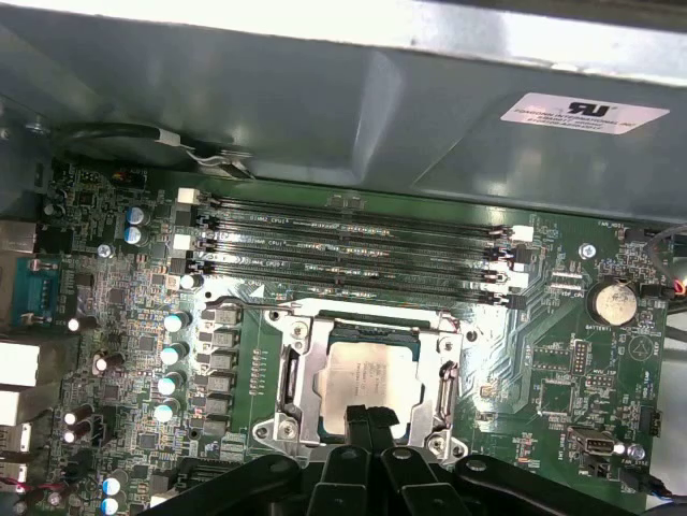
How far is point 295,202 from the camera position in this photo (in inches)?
7.89

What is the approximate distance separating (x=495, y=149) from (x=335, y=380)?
121 mm

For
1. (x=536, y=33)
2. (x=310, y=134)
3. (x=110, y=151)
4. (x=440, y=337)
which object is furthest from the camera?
(x=440, y=337)

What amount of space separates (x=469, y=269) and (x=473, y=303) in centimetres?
1.7

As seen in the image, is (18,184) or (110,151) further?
(110,151)

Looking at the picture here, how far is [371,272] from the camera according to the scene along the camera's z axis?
0.659ft

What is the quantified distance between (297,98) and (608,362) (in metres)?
0.193

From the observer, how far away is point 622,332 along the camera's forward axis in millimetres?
206

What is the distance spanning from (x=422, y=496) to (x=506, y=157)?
9.9cm

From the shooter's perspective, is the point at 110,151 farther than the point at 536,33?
Yes

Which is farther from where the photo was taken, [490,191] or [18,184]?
[490,191]

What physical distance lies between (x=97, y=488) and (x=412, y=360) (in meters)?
0.160

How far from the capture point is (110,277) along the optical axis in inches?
7.85

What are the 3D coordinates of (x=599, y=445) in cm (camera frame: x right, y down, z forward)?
(11.9, 8.4, 19.4)

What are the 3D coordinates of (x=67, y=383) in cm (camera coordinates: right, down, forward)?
(-12.9, 5.7, 19.9)

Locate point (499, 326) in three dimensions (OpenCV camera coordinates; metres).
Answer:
(0.076, 0.030, 0.204)

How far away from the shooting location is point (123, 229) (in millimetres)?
199

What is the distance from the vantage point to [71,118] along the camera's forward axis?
0.140 metres

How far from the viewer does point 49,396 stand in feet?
0.625

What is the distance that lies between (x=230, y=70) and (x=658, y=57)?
8.6 centimetres

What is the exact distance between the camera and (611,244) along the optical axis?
20.6cm

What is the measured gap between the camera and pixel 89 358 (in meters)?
0.199

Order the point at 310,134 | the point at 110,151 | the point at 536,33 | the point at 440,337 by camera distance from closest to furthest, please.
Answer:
the point at 536,33 < the point at 310,134 < the point at 110,151 < the point at 440,337
